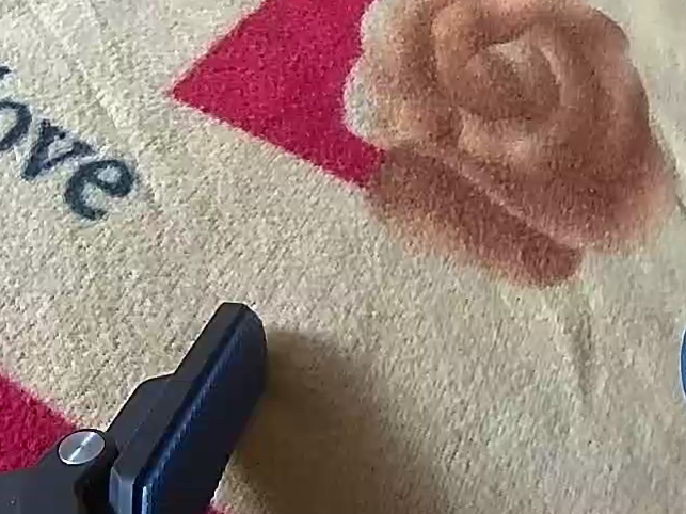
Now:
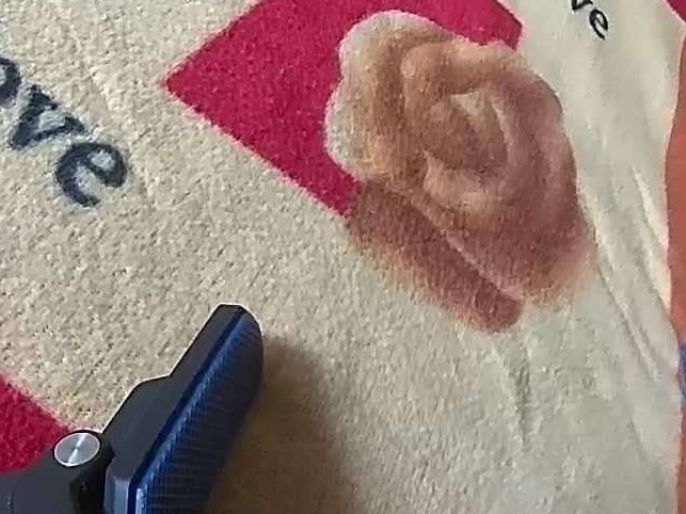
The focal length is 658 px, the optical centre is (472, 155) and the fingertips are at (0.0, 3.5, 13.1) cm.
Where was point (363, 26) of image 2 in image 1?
out of view
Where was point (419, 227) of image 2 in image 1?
[453, 187]
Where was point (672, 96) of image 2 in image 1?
out of view
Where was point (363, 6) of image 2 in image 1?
out of view
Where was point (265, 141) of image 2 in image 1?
[276, 128]
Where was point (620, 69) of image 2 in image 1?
out of view
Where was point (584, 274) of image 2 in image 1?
[659, 210]
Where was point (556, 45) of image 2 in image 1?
out of view
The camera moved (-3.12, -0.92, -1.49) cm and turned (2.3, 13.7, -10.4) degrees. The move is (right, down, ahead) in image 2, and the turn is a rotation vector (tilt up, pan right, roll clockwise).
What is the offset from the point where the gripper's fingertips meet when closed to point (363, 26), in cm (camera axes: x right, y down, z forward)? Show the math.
Match in image 1: out of view, so can't triangulate
Depth by eye ≈ 21.5 cm
Right of the camera ≈ -3.7 cm
Down from the camera ≈ -4.3 cm
From the fingertips = (right, down, depth) - fingertips = (-3.7, -4.3, 21.5) - (0.0, 3.5, 13.1) = (-3.7, -7.8, 8.4) cm
Between the fingers? no
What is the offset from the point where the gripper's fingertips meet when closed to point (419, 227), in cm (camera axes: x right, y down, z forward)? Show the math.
Match in image 1: (453, 187)
Lens distortion: small
With the camera's turn undone = (453, 187) rotated by (-2.3, -13.7, 10.4) degrees = (284, 196)
Disparity in x = 284 - 419 = -135 px
Pixels from centre = 284 - 472 = -188 px
Depth = (focal length * move right - pixels from centre * move ahead) / disparity = (658 * (-3.12) - (-188) * (-1.49)) / (-135) = (-2052.96 - 280.12) / (-135) = -2333.08 / (-135) = 17.3 cm
Right of the camera = (x - centre x) * depth / focal length = (419 - 472) * 17.3 / 658 = -1.4 cm
Down from the camera = (y - centre y) * depth / focal length = (227 - 155) * 17.3 / 658 = 1.9 cm
From the fingertips = (right, down, depth) - fingertips = (-1.4, 1.9, 17.3) - (0.0, 3.5, 13.1) = (-1.4, -1.6, 4.2) cm
Between the fingers? no
